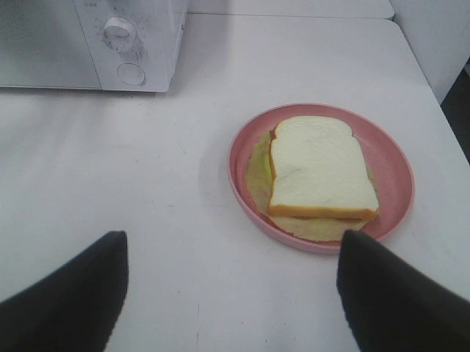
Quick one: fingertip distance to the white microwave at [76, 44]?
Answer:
43 centimetres
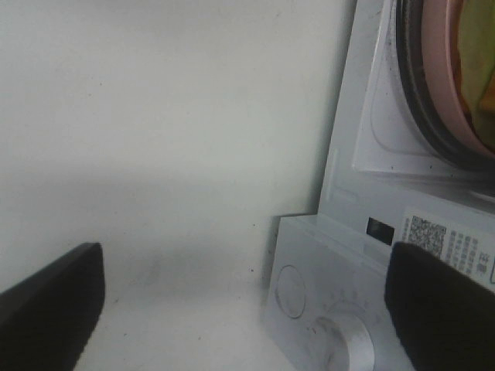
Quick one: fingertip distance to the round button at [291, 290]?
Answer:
17 centimetres
